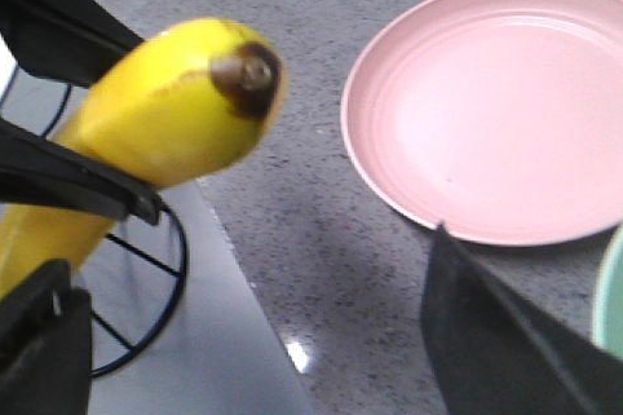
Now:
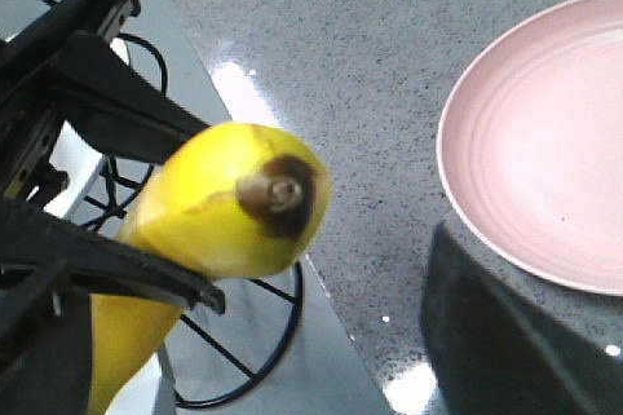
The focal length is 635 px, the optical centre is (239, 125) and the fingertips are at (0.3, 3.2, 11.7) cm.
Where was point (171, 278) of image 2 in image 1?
[111, 183]
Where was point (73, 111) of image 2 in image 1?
[3, 21]
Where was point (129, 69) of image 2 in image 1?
out of view
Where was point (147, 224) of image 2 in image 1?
[95, 122]
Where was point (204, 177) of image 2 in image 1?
[174, 60]
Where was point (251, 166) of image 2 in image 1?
[223, 49]
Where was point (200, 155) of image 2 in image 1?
[168, 45]
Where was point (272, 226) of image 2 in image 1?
[241, 107]
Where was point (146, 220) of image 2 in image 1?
[93, 118]
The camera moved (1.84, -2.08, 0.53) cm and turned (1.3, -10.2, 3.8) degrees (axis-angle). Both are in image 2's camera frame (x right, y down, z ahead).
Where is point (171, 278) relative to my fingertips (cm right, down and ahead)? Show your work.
In image 1: (111, 183)
Lens distortion: small
With the camera's turn undone = (111, 183) rotated by (-1.3, 10.2, -3.8) degrees = (230, 201)
Disparity in y = 201 − 278 = -77 px
Pixels from centre = 201 − 125 = 76 px
Depth = (focal length × move down − pixels from centre × move ahead) / disparity = (635 × (-2.08) − 76 × 0.53) / (-77) = (-1320.8 − 40.28) / (-77) = -1361.08 / (-77) = 17.7 cm
Right of the camera = (x − centre x) × depth / focal length = (171 − 239) × 17.7 / 635 = -1.9 cm
Down from the camera = (y − centre y) × depth / focal length = (278 − 125) × 17.7 / 635 = 4.3 cm
Offset = (right, down, depth) − fingertips = (-1.9, 4.3, 17.7) − (0.3, 3.2, 11.7) = (-2.2, 1.1, 6.0) cm
Would closing now pinch that exact spot? no
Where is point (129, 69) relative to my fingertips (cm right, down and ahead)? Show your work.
In image 1: out of view, so can't triangulate
Estimated depth ≈ 22.0 cm
Right of the camera = (x − centre x) × depth / focal length = (129 − 239) × 22.0 / 635 = -3.8 cm
Down from the camera = (y − centre y) × depth / focal length = (69 − 125) × 22.0 / 635 = -1.9 cm
Offset = (right, down, depth) − fingertips = (-3.8, -1.9, 22.0) − (0.3, 3.2, 11.7) = (-4.1, -5.1, 10.3) cm
Would closing now pinch that exact spot? no
